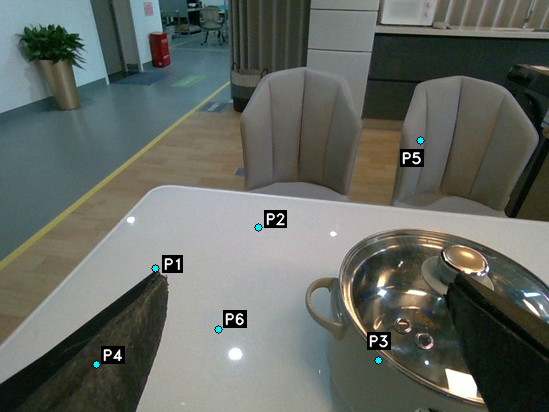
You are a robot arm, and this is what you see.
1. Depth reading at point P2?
73.4 cm.
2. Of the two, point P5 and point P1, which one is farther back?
Point P5.
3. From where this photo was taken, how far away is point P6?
49.9 cm.
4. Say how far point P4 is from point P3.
30.0 cm.
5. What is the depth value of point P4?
6.7 cm.
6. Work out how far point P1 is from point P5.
110.4 cm.
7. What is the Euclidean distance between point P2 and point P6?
27.6 cm.
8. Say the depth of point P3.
31.4 cm.
